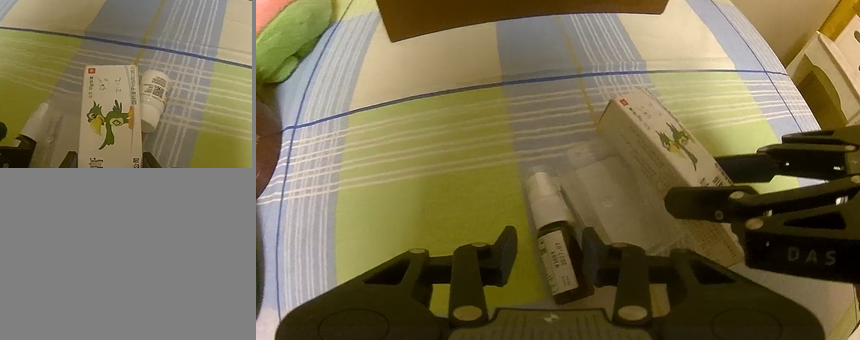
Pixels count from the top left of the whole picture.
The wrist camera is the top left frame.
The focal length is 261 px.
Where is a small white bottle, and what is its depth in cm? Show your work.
Location: (155, 98)
Opposite edges: (152, 132), (155, 70)
Span in pixels = sqrt((155 - 152)**2 + (132 - 70)**2) = 62 px
True span ~ 5.2 cm
Depth = focal length * true span / span in pixels = 261 * 5.2 / 62 = 21.9 cm
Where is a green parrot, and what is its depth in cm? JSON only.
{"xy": [109, 140], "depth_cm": 14.0}
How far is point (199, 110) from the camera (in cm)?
21.8
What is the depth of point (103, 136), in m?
0.141
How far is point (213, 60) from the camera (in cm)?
24.0
